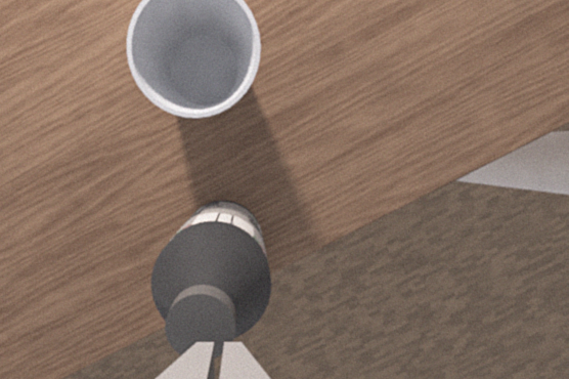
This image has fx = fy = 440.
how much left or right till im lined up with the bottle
0.4 cm left
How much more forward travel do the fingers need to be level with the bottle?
4.7 cm
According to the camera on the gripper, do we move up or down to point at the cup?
up
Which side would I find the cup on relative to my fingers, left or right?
left
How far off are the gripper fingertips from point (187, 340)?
2.0 cm
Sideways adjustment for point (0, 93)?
19.3 cm left
